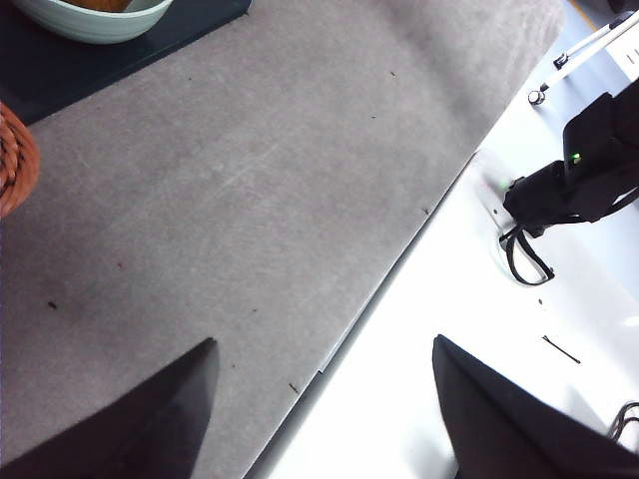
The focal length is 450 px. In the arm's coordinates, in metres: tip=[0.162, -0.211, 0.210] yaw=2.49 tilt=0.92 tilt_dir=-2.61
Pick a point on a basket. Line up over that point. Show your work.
Basket: pixel (18, 150)
Spot straight below the gripper: (190, 419)
Offset right in the picture: about -0.111 m
Offset up in the picture: about 0.111 m
Picture right, in the arm's axes = (cos(yaw), sin(yaw)) = (cos(2.49), sin(2.49)) = (-0.795, 0.606)
Picture up, in the arm's axes = (-sin(yaw), cos(yaw)) = (-0.606, -0.795)
Move = offset right * picture right + offset up * picture up = -0.111 * (-0.795, 0.606) + 0.111 * (-0.606, -0.795) = (0.021, -0.156) m
Target = tip + move = (0.162, -0.211) + (0.021, -0.156) = (0.183, -0.367) m
Length of the move = sqrt(0.021^2 + (-0.156)^2) = 0.157 m
Lined up to begin with (within 0.02 m)? 0.157 >= 0.02, so no
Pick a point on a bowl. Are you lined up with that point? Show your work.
Bowl: pixel (74, 22)
Spot straight below the gripper: (190, 419)
Offset right in the picture: about -0.111 m
Offset up in the picture: about 0.216 m
Picture right, in the arm's axes = (cos(yaw), sin(yaw)) = (cos(2.49), sin(2.49)) = (-0.795, 0.606)
Picture up, in the arm's axes = (-sin(yaw), cos(yaw)) = (-0.606, -0.795)
Move = offset right * picture right + offset up * picture up = -0.111 * (-0.795, 0.606) + 0.216 * (-0.606, -0.795) = (-0.043, -0.239) m
Target = tip + move = (0.162, -0.211) + (-0.043, -0.239) = (0.119, -0.450) m
Length of the move = sqrt((-0.043)^2 + (-0.239)^2) = 0.243 m
Lined up (within 0.02 m)? 0.243 >= 0.02, so no
